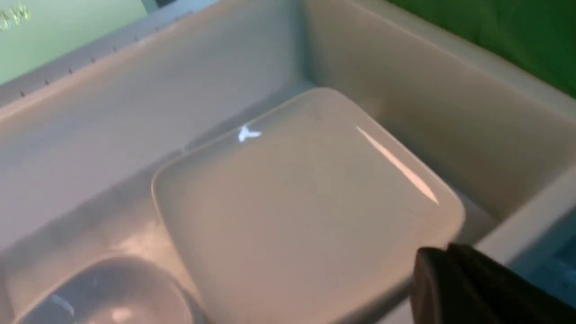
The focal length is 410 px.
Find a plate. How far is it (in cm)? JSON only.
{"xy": [297, 206], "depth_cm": 38.9}
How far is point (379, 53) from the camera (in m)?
0.41
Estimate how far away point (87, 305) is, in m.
0.31
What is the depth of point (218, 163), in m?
0.43
